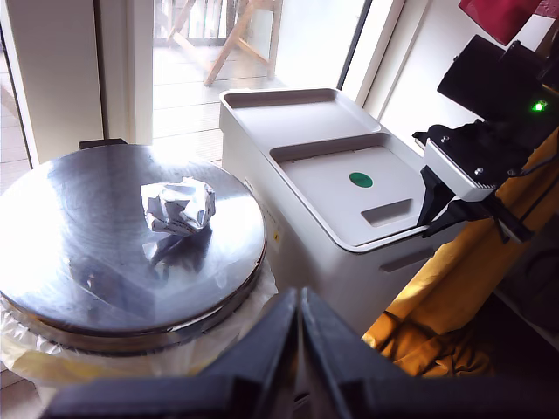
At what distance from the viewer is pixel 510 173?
36.6 cm

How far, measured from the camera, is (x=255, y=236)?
455mm

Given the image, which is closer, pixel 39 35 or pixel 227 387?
pixel 227 387

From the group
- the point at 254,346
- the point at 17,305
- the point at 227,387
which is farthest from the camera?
the point at 17,305

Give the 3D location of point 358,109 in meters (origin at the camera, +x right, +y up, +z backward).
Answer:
(0.122, 0.191, -0.696)

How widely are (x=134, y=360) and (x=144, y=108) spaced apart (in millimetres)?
472

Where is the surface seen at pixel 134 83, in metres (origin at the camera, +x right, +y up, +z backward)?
(-0.251, 0.218, -0.642)

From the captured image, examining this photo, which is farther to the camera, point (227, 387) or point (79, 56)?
point (79, 56)

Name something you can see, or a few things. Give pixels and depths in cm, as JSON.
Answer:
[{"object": "recycling bin", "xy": [306, 252], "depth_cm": 50.3}, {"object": "round shiny table", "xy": [79, 262], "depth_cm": 37.6}, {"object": "crumpled paper ball", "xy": [178, 206], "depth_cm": 40.6}, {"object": "lid", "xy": [350, 180], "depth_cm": 57.5}]

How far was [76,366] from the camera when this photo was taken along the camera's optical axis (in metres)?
0.337

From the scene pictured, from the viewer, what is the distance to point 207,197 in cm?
42.2

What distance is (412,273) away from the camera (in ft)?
1.870

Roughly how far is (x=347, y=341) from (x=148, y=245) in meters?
0.355

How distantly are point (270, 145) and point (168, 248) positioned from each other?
0.777ft

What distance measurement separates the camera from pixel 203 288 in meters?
0.386

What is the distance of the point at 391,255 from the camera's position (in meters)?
0.495

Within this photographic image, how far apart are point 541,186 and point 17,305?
0.920 metres

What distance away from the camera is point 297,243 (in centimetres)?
51.6
